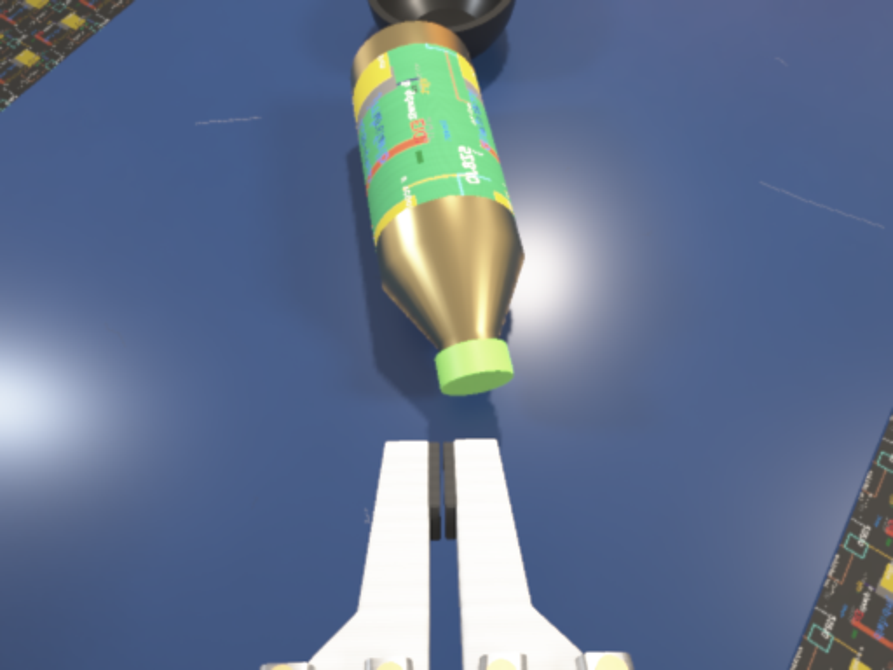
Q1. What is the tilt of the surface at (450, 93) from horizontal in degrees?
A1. 26

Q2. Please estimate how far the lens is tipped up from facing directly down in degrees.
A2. 22

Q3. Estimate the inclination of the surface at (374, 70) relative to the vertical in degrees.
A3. 56

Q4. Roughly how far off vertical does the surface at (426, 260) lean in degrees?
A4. 53

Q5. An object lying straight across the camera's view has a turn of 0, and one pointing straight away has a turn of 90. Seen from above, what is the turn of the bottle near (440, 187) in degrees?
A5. 79

